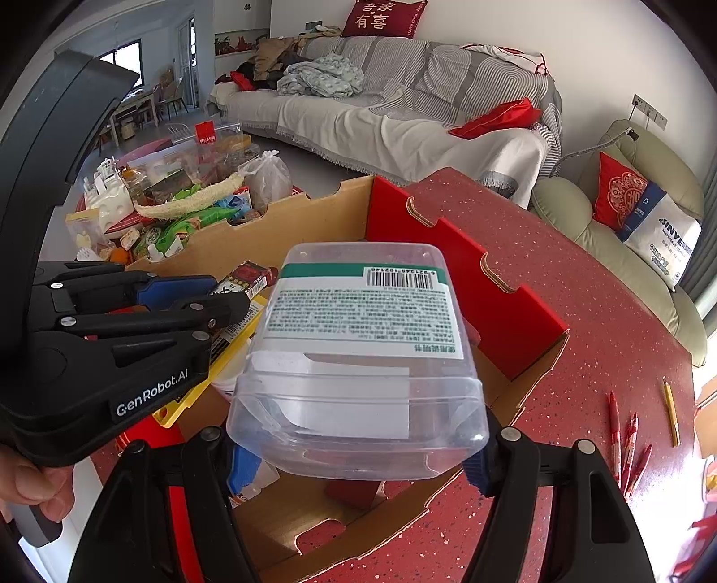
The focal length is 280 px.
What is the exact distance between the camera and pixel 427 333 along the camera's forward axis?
0.074m

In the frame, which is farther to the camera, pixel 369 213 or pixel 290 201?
pixel 369 213

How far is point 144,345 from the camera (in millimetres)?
69

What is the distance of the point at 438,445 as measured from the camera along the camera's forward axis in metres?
0.060

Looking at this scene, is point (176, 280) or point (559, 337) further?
point (559, 337)

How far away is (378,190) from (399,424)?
26.2cm

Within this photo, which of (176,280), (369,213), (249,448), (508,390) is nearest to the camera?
(249,448)

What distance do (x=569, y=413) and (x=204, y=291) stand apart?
1.136 ft

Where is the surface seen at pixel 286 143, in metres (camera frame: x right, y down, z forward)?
(-0.510, -1.116, 1.604)

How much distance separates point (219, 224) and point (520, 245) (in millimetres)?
411

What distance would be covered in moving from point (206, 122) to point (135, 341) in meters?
0.676

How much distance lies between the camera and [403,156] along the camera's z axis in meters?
1.046

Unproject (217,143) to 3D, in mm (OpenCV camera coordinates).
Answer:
(-359, -407, 533)

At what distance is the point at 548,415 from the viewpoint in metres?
0.213

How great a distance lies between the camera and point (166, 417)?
114 millimetres

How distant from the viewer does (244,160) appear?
0.612 meters

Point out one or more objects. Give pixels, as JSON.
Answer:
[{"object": "clear plastic container", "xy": [359, 350]}, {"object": "pencil", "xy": [670, 412]}, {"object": "red speckled table", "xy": [605, 341]}]

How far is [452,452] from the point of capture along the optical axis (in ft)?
0.207
